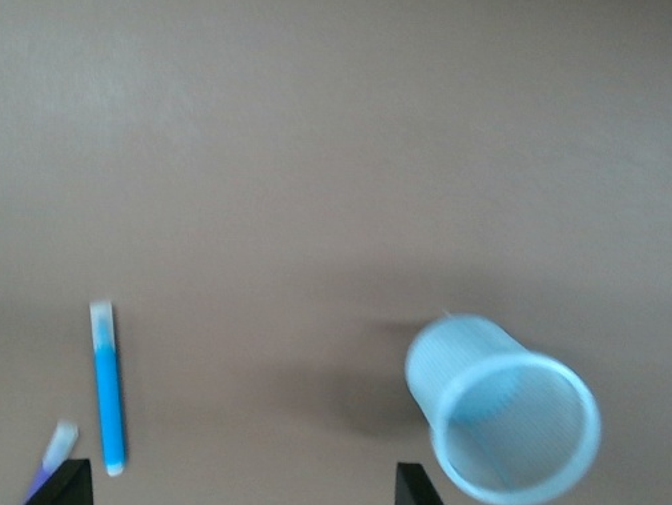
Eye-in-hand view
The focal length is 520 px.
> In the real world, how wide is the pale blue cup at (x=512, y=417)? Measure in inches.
3.3
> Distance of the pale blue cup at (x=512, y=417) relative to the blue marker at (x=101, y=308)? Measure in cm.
30.4
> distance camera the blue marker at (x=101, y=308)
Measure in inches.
14.9
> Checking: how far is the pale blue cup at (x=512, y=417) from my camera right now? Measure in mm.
358
